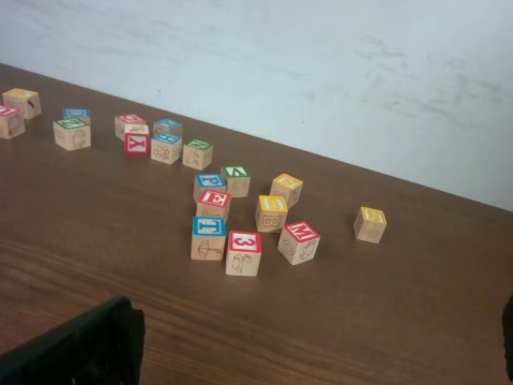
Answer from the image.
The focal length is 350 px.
1. To get the block at x=243, y=251 over to the blue-faced cube at x=165, y=145, would it have to go right or left in the image?
Left
2. In the wrist camera image, which vertical direction is the block at x=243, y=251 from the blue-faced cube at x=165, y=145? Reply with down or up.
Down
3. Is the width of the block at x=243, y=251 greater than 5 centimeters? Yes or no?
No
4. Compared with the block at x=243, y=251, is the blue-faced cube at x=165, y=145 farther from the camera or closer to it?
Farther
